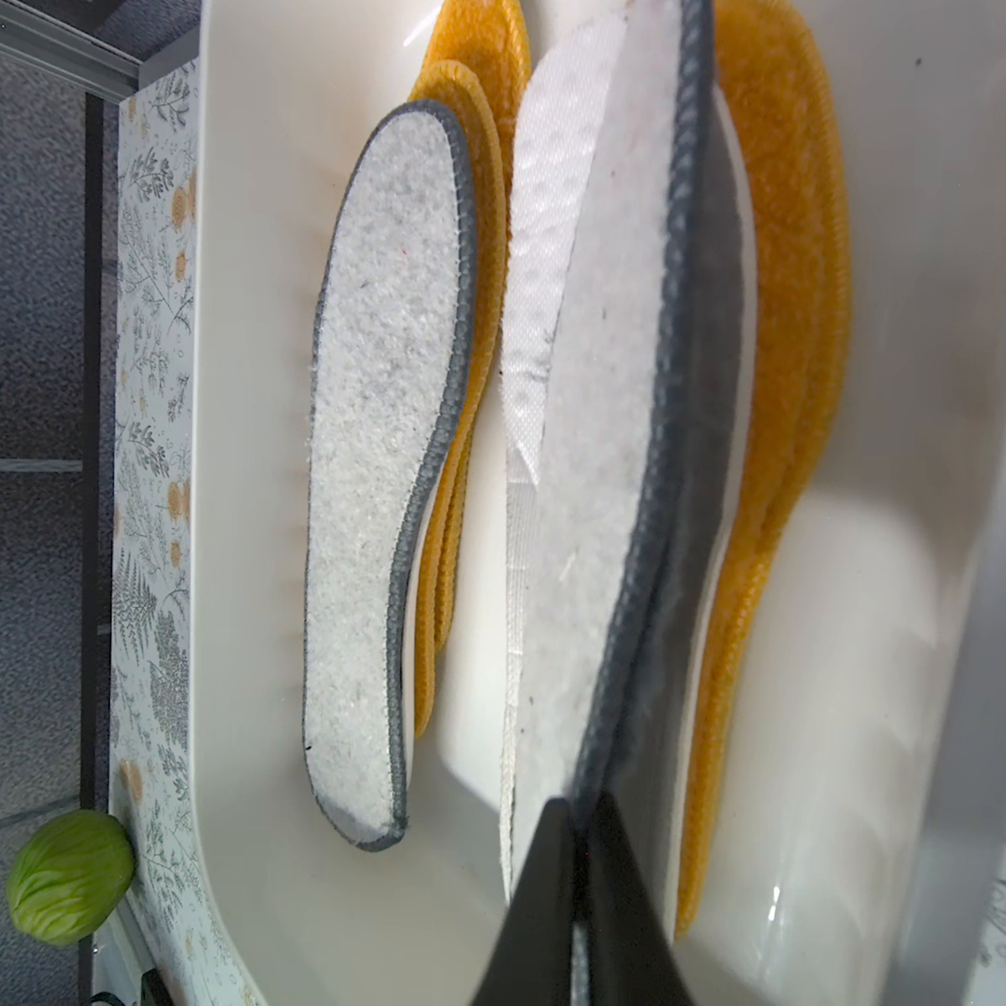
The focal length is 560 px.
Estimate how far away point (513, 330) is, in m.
0.150
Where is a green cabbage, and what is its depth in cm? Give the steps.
Position in the image: (71, 874)
Endpoints: (28, 842), (111, 909)
Size in pixels = √((111 − 28)² + (909 − 842)²) = 107 px
True size ≈ 9.1 cm
Depth = focal length × true size ÷ size in pixels = 560 × 9.1 ÷ 107 = 47.6 cm
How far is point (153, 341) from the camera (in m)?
0.456
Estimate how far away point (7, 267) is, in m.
0.498
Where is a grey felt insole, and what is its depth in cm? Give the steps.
Position in the image: (401, 270)
Endpoints: (348, 840), (414, 102)
Size in pixels = √((414 − 348)² + (840 − 102)²) = 741 px
True size ≈ 26.1 cm
Depth = focal length × true size ÷ size in pixels = 560 × 26.1 ÷ 741 = 19.7 cm
